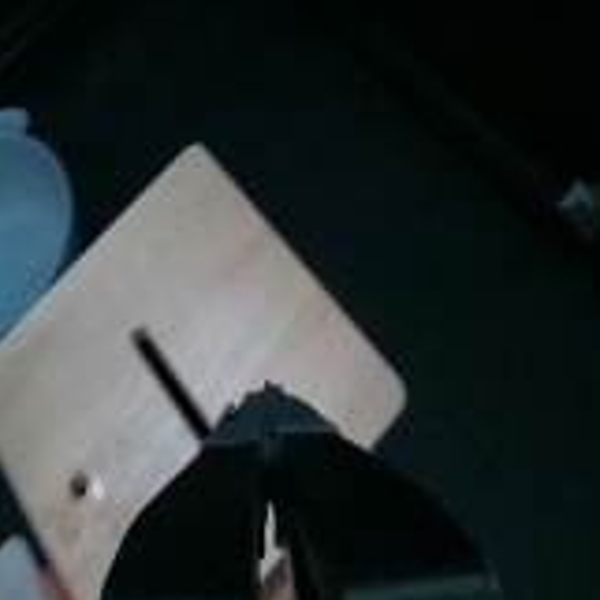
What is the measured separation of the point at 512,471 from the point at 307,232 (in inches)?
6.56

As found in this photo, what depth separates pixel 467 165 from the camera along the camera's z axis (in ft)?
1.347

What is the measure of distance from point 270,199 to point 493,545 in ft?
0.707

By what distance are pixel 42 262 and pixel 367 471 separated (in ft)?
1.150

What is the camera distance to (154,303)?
265mm

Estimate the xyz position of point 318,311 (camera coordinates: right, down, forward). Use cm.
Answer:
(0.8, 0.4, 25.9)

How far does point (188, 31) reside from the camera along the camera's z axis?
1.561 feet

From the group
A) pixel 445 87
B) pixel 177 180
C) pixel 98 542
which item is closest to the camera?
pixel 98 542

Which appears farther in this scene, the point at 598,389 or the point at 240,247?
the point at 598,389

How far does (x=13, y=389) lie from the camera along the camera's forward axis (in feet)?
0.834

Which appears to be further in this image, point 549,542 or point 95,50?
point 95,50

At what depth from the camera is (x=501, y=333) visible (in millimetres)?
363

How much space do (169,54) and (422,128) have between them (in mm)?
203

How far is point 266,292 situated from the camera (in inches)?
10.38

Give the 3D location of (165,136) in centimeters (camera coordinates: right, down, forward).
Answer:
(-10.1, -9.2, 43.6)

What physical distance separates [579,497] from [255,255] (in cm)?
20.3

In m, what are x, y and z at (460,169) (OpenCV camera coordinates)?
(0.106, -0.065, 0.409)

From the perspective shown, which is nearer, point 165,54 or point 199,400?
point 199,400

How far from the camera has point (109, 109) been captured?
0.450 metres

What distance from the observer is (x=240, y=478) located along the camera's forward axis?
0.097 m

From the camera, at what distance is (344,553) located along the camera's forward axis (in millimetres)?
79

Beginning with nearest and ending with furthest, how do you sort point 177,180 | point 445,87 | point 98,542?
point 98,542, point 177,180, point 445,87

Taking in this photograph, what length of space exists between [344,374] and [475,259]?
168mm
